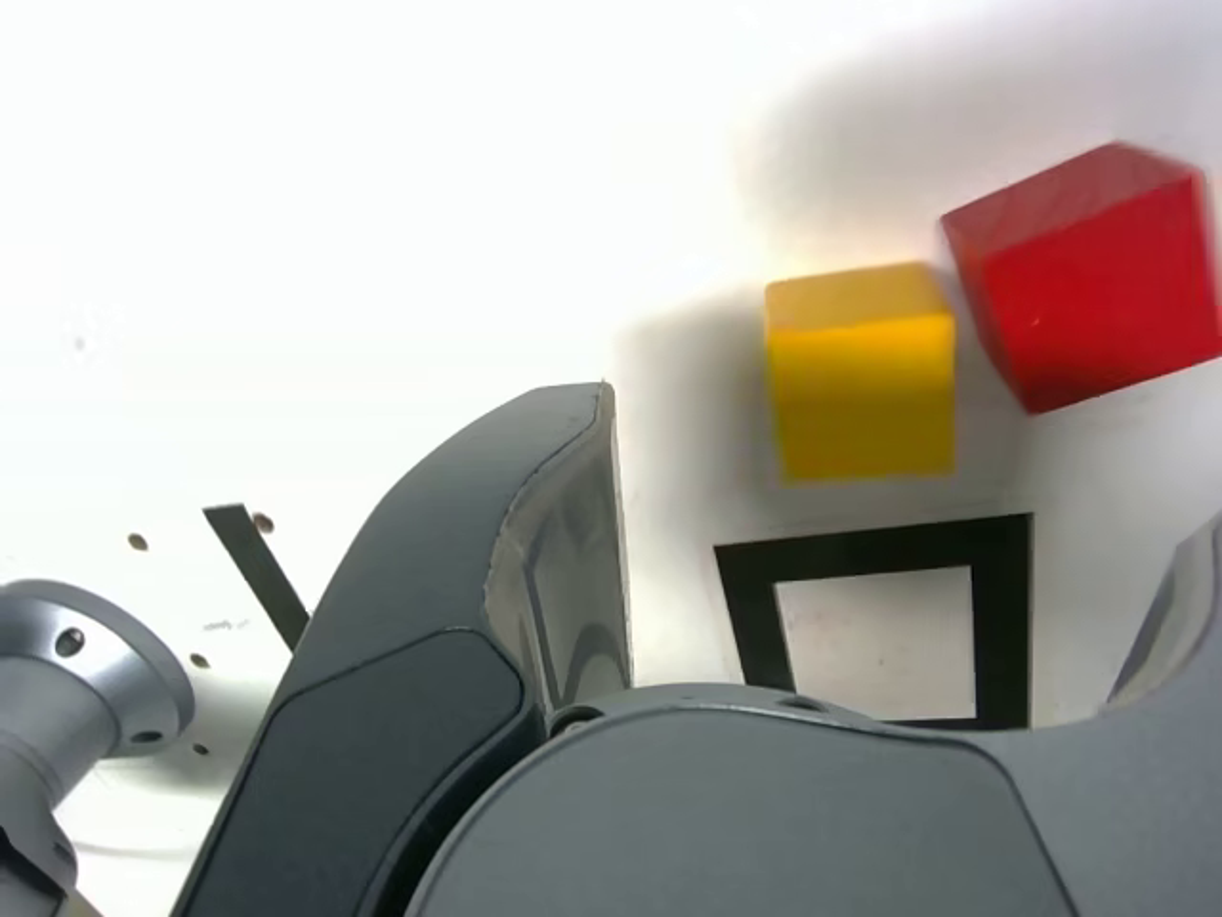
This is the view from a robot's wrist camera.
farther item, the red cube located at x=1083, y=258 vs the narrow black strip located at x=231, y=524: the narrow black strip
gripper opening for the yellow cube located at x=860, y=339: 40 mm
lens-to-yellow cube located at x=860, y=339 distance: 168 mm
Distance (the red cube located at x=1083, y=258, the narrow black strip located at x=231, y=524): 286 mm
